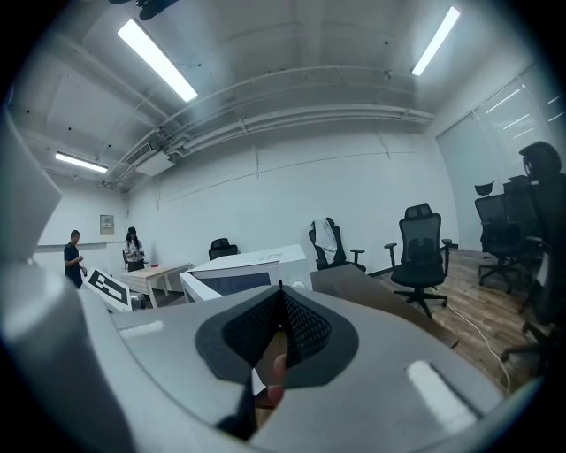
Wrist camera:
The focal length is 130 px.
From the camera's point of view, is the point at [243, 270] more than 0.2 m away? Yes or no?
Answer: Yes.
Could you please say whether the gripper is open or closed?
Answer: The gripper's dark fingers look closed, with their tips meeting.
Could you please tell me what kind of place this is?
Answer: An office-like room with white walls
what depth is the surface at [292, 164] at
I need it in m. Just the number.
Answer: 2.11
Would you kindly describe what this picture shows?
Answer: A wide fisheye view from a gripper shows a white-walled room with black office chairs, tables, a large white box and two people standing on the left.
